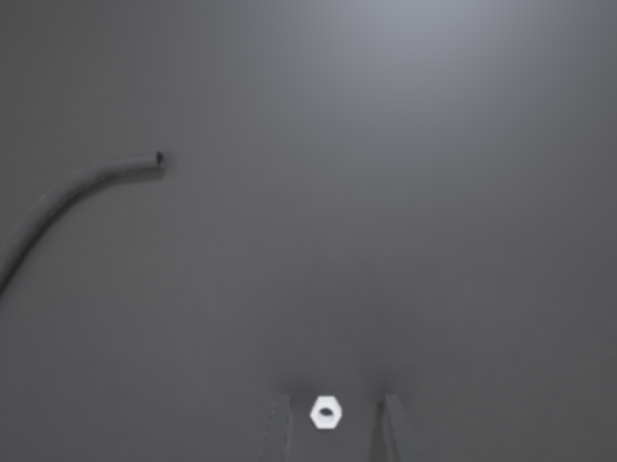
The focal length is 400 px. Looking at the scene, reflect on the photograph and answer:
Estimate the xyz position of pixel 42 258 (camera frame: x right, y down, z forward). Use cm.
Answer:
(-10.4, 1.1, 16.3)

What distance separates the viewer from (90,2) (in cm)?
15.7

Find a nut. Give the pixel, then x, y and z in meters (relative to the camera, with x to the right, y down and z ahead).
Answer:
(326, 419), at (0.007, 0.072, 0.152)

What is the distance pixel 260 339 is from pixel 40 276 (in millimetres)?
90

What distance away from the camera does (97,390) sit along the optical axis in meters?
0.163

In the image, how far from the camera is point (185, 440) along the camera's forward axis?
0.160 metres

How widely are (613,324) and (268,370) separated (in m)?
0.129

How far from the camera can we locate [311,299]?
15.3cm

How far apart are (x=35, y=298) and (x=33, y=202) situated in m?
0.038

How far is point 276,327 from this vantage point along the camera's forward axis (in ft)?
0.507

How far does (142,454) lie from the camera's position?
0.531 ft

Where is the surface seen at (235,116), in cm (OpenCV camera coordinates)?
(-2.7, -4.3, 15.3)

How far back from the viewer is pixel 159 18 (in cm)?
15.4

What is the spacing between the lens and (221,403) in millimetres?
158

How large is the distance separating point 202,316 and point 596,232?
0.149 metres
